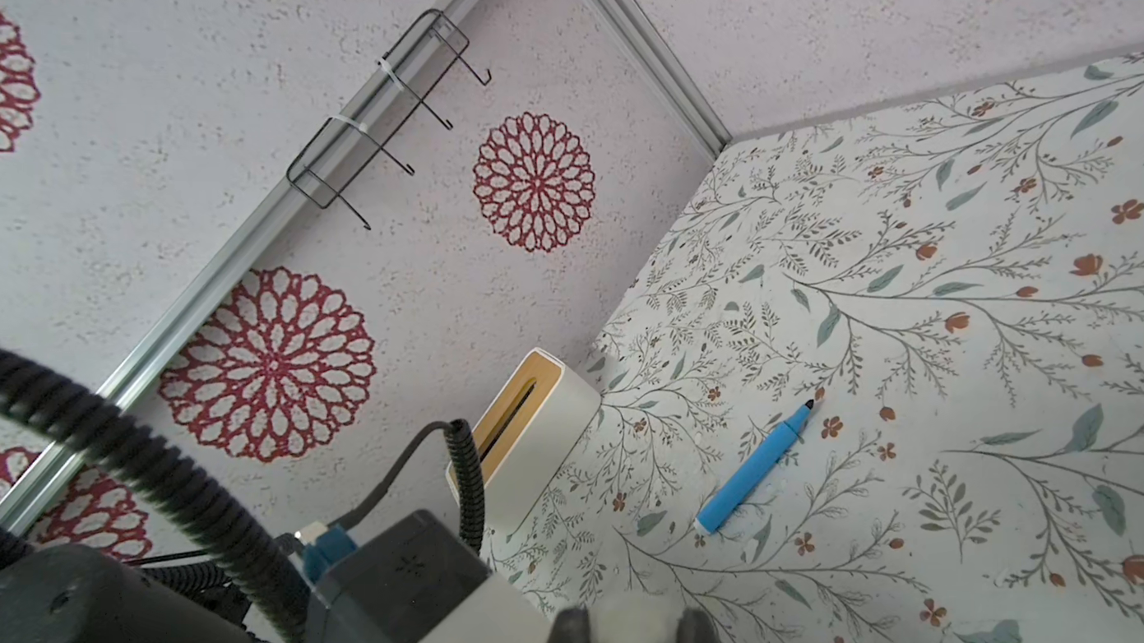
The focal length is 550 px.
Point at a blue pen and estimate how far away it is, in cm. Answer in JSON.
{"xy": [790, 428], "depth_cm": 40.1}
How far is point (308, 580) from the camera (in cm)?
13.2
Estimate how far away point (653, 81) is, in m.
0.805
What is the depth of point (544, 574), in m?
0.518
